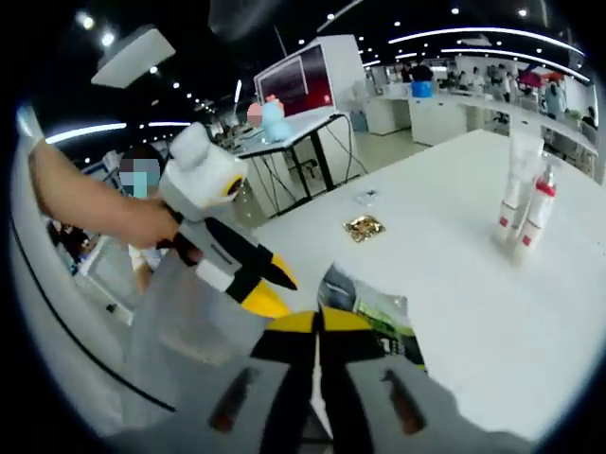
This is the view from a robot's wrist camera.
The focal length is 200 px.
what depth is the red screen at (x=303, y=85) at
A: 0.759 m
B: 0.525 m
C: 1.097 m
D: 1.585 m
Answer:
B
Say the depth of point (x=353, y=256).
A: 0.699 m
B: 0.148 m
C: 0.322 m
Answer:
C
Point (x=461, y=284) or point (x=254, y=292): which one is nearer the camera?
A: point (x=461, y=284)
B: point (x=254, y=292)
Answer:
B
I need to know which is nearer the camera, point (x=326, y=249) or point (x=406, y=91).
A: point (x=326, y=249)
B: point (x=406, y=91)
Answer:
A
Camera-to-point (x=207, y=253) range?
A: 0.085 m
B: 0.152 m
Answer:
B
